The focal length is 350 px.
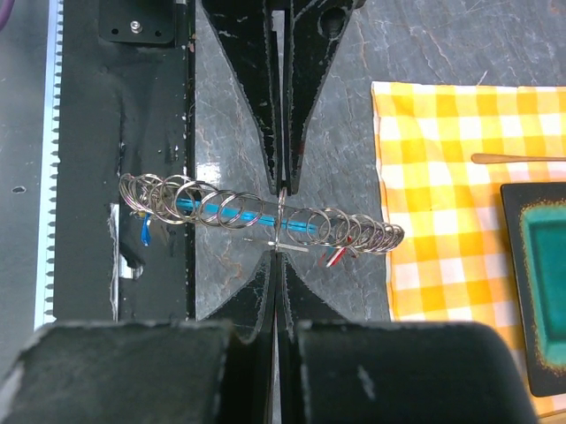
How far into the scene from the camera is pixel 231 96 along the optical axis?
34.9 centimetres

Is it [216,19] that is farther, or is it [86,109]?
[86,109]

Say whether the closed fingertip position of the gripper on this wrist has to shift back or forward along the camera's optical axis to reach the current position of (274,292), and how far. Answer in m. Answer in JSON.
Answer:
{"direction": "back", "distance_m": 0.047}

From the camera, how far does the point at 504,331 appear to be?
0.350 m

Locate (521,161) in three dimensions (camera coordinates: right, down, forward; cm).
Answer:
(26.9, -5.8, 38.4)

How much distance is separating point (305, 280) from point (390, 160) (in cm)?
15.1

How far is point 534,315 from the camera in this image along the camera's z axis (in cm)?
34.5

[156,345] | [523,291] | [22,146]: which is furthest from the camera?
[523,291]

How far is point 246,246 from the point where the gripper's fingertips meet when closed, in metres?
0.183

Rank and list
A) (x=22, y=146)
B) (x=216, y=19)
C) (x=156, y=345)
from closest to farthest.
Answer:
(x=156, y=345), (x=216, y=19), (x=22, y=146)

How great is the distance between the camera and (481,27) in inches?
16.01

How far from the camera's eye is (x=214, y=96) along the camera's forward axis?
34.6 centimetres

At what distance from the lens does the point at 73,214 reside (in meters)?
0.307

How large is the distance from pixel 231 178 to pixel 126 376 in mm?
311

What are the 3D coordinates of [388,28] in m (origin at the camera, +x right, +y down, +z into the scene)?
(0.121, -0.208, 0.387)

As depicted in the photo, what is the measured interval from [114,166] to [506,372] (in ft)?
1.120

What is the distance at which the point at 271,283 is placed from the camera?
109 millimetres

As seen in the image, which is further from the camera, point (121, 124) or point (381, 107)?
point (381, 107)

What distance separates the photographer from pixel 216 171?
0.336 meters

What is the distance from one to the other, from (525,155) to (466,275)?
157mm

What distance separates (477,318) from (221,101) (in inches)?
13.31

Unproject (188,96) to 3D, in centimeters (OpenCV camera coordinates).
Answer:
(-9.2, -11.5, 34.2)

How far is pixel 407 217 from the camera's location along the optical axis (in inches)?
13.82

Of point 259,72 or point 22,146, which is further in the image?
point 22,146

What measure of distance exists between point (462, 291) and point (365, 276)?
0.335 feet

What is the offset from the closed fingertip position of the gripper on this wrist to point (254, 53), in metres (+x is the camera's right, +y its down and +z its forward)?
(-0.006, -0.069, -0.044)

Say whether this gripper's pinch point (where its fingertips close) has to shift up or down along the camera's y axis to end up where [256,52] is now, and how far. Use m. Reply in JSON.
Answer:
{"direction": "up", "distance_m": 0.069}
